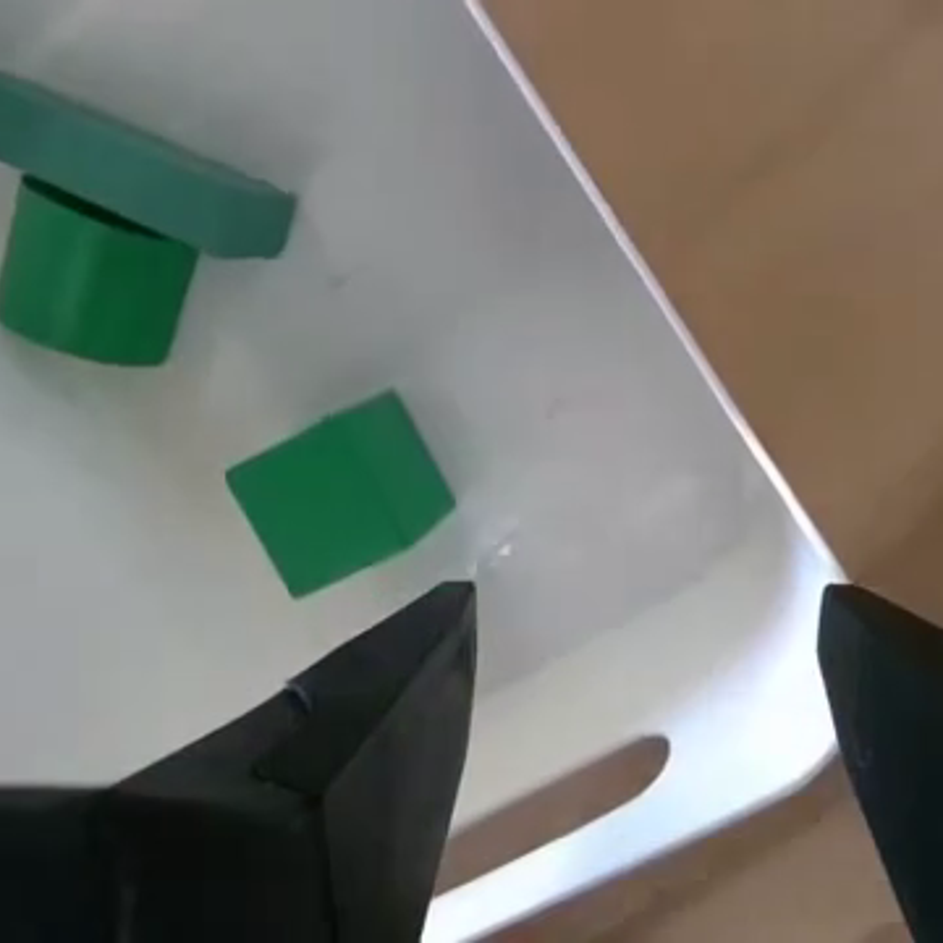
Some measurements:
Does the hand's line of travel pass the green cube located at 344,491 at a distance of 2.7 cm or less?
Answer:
No.
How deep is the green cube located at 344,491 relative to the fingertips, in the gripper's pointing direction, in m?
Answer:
Approx. 0.075 m.
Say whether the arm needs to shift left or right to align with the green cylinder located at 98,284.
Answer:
Left.
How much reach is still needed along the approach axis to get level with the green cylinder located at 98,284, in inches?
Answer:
Approx. 3.4 in.
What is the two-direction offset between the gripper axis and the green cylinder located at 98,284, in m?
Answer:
Left by 0.115 m and up by 0.033 m.
